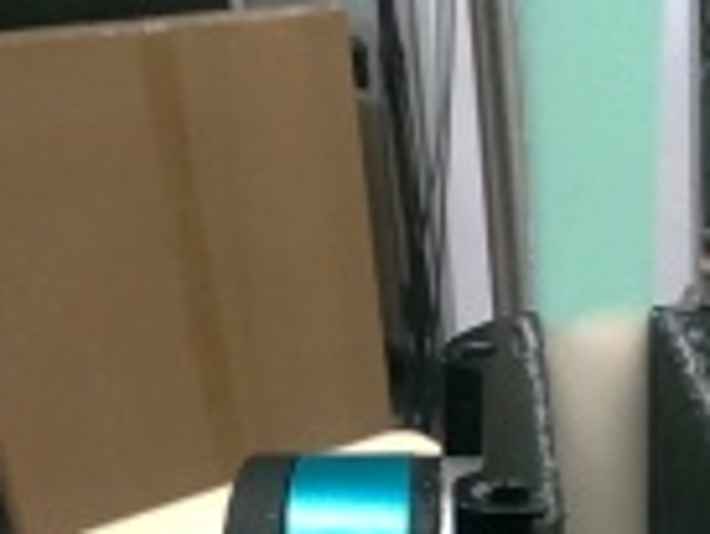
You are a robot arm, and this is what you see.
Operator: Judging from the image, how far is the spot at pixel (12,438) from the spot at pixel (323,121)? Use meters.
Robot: approx. 0.78 m
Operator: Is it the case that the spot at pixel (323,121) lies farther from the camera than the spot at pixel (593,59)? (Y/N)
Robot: Y
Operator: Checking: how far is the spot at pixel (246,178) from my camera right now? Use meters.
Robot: approx. 2.06 m
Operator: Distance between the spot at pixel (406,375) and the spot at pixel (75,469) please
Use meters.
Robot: approx. 0.66 m
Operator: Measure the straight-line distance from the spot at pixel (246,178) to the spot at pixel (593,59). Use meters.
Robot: approx. 1.99 m
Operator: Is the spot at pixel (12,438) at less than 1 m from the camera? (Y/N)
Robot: N
